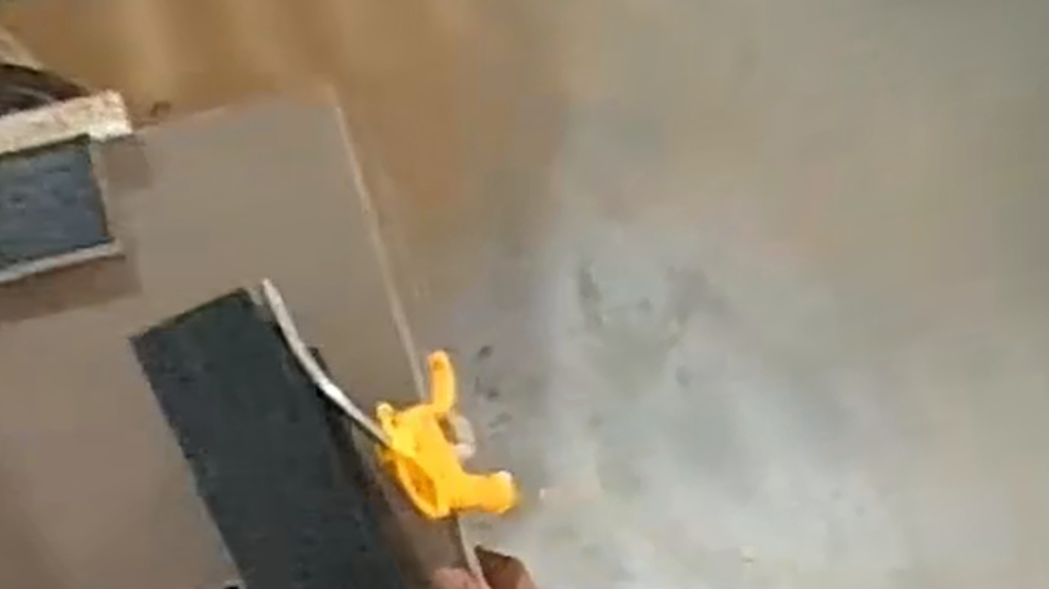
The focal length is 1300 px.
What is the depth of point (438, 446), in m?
0.632
